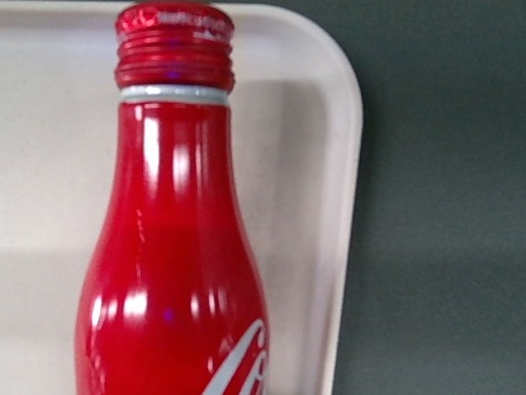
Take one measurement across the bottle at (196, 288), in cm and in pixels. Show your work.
True size ≈ 4.1 cm
Endpoints: (83, 288), (260, 288)
Size in pixels = 260 - 83 = 177 px
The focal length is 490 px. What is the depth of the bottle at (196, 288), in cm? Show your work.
Distance = focal length × true size / size in pixels = 490 × 4.1 / 177 = 11.4 cm
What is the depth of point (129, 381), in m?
0.106
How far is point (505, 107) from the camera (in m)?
0.157
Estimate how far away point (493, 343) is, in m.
0.164
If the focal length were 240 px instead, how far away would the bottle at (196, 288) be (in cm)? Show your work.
Distance = focal length × true size / size in pixels = 240 × 4.1 / 177 = 5.6 cm
